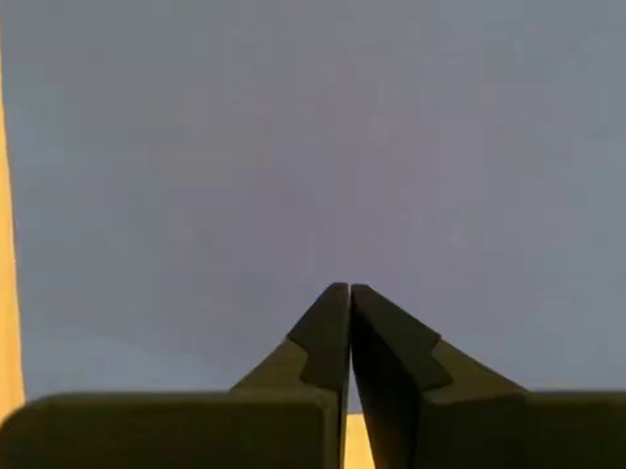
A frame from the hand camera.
Operator: does the spot at pixel <149, 173> sit further than 73 millimeters away from the lens
Reply YES or NO.
Robot: YES.
Operator: In this picture, how far from the camera is the spot at pixel <4, 370> (mm)? Number only.
Robot: 163
Operator: Taking depth into account, what's the distance between the spot at pixel <253, 184> and the spot at pixel <4, 370> (mm)? Number only.
Robot: 121
Operator: How much distance separates the camera from the spot at pixel <85, 211> (mm)? Number only.
Robot: 164
Operator: What's the camera depth reading for the spot at pixel <316, 242> (mm)? Number only.
Robot: 171
